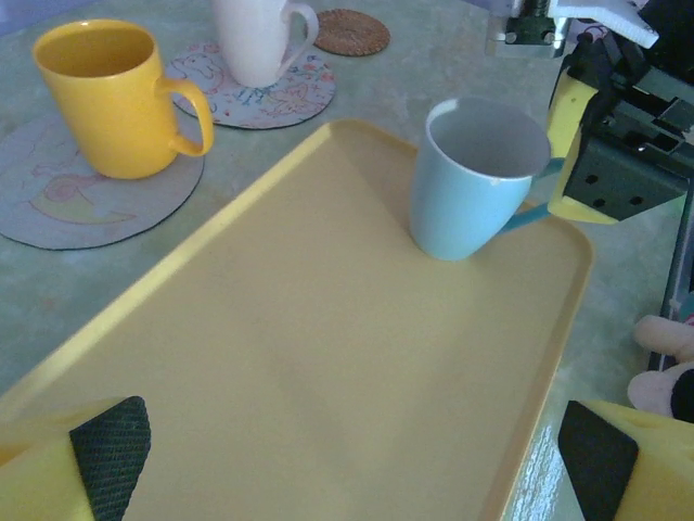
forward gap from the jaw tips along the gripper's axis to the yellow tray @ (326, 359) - 0.148 metres
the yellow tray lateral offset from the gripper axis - Left 0.017 metres
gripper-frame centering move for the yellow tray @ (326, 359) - Left 0.017 metres, down 0.125 metres
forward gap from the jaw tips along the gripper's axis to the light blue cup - 0.180 metres
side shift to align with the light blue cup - Right 0.074 metres
